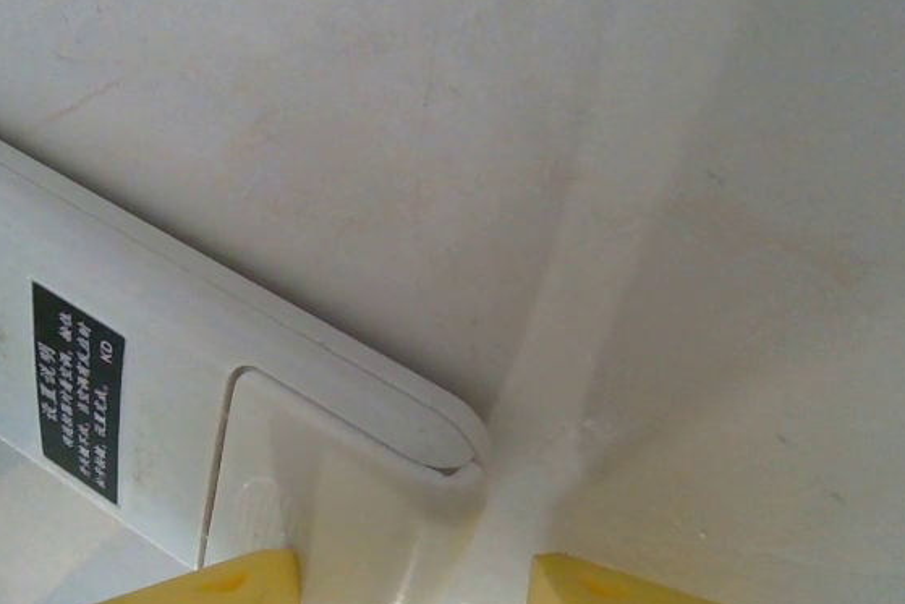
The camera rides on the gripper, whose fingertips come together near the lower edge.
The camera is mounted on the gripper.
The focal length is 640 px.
the black label located at (75,391) vertical displacement from fingertip boresight, wrist camera: 1.0 in up.
the black label located at (75,391) left or right of hand: Left.
gripper advance to level with the black label located at (75,391): 0.5 in.
